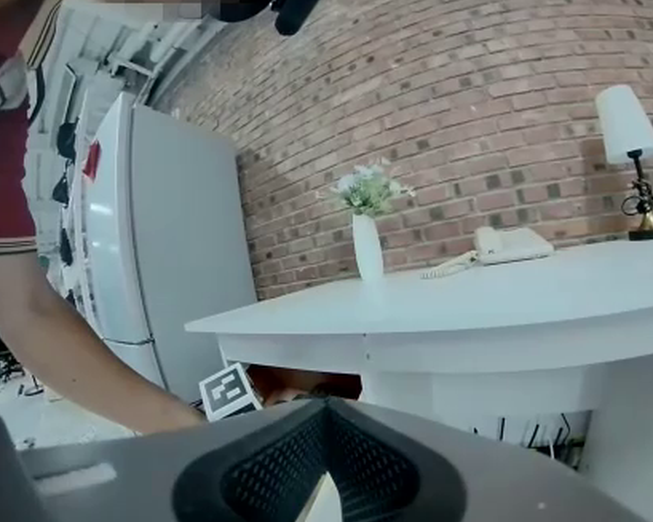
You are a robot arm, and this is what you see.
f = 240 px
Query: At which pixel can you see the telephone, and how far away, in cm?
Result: (510, 246), 47.4 centimetres
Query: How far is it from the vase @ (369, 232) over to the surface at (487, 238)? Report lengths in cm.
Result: approximately 30.8 centimetres
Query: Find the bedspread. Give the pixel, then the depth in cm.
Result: no bedspread in view
